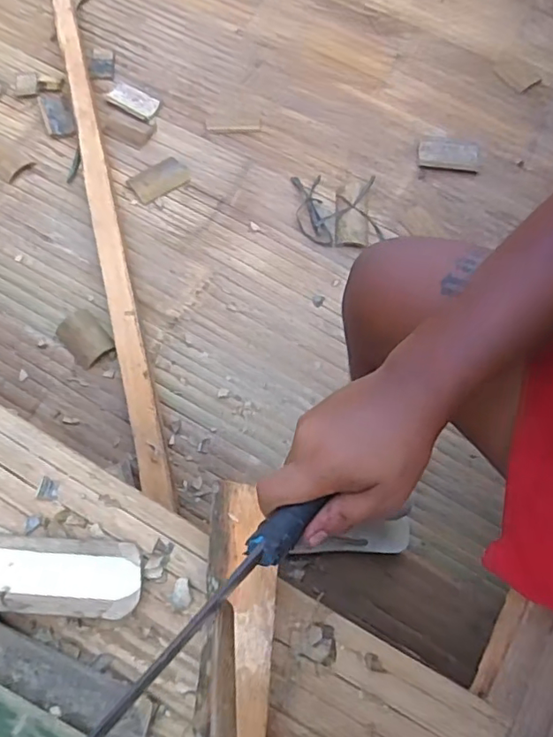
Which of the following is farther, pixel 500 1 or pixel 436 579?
pixel 500 1

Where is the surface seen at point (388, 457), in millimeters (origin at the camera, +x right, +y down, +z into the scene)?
(69, 55, 337)

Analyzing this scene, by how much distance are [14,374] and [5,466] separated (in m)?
0.568

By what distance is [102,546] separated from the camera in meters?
0.460

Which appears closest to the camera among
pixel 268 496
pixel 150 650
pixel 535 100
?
pixel 268 496

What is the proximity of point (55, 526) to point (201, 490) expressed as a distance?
0.477m

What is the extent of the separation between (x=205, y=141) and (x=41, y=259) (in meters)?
0.429

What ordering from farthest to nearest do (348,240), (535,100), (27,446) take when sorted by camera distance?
(535,100) > (348,240) > (27,446)

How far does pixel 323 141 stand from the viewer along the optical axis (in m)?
1.212

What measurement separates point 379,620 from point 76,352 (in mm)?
697

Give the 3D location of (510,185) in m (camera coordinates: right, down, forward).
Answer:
(0.503, -0.395, 1.181)

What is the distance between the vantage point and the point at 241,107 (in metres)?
1.227

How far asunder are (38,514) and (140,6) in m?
1.305

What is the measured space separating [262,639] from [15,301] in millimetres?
874

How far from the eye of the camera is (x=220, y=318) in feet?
3.457

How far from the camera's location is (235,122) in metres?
1.212

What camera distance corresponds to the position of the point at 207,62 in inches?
50.28

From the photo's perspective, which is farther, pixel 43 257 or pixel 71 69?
pixel 71 69

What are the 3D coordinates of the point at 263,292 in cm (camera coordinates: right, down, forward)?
(-2.5, -14.9, 108.0)

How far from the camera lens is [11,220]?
1108 mm

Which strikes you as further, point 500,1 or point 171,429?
point 500,1

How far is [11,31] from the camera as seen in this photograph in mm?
1271

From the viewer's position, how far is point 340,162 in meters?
1.189
